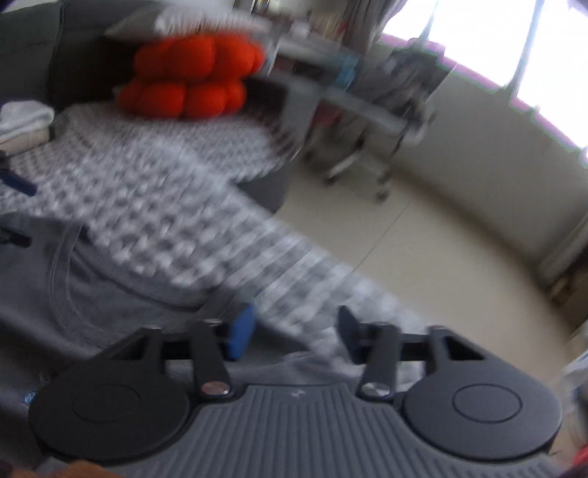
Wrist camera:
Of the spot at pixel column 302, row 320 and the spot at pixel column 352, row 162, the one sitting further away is the spot at pixel column 352, row 162.
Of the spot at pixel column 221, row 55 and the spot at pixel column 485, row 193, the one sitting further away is the spot at pixel column 485, row 193.
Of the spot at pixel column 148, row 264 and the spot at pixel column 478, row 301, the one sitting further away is the spot at pixel column 478, row 301.
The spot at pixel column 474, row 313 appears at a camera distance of 39.8 in.
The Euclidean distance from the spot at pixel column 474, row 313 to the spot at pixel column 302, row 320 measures 44.8 in.
